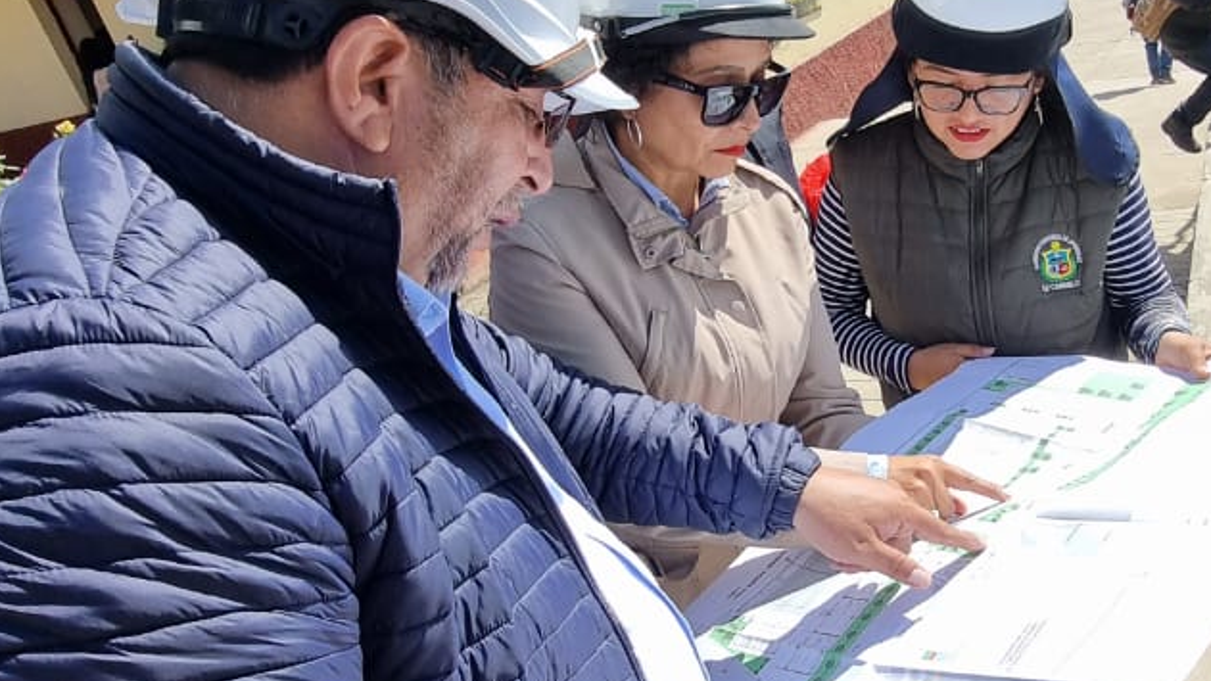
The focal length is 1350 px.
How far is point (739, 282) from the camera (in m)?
1.48
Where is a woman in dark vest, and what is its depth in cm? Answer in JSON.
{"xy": [997, 202], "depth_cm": 167.4}
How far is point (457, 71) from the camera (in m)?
0.90
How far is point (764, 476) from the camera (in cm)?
123.8
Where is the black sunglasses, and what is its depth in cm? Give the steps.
Location: (734, 96)
Edges: (651, 81), (783, 93)
Span in the image = sqrt((783 - 651)**2 + (93 - 81)**2) = 133 px
Physical span ~ 13.9 cm
Distance from the camera = focal length * physical span / span in the image = 1350 * 13.9 / 133 = 141.1 cm
